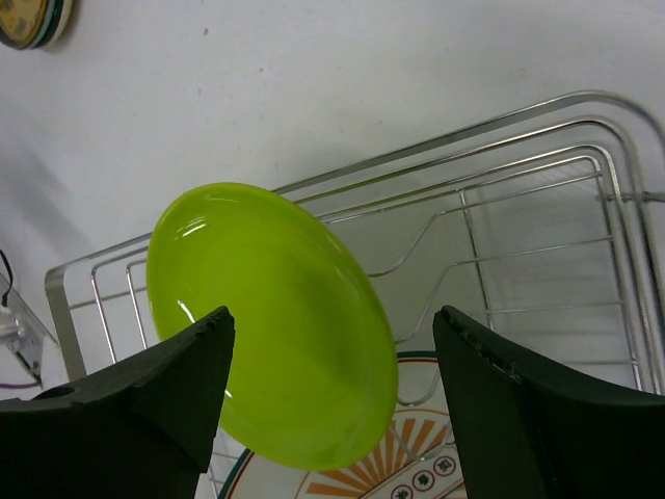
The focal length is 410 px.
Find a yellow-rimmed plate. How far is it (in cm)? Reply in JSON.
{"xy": [31, 21], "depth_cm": 41.8}
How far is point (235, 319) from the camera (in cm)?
21.1
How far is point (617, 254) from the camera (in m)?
0.20
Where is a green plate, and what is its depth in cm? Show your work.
Position in the image: (271, 323)
Edges: (184, 195), (366, 455)
Size in pixels = √((366 - 184)² + (455 - 195)²) = 317 px
True size ≈ 14.8 cm
Depth = focal length · true size / size in pixels = 410 · 14.8 / 317 = 19.1 cm
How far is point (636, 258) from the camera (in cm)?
19.8
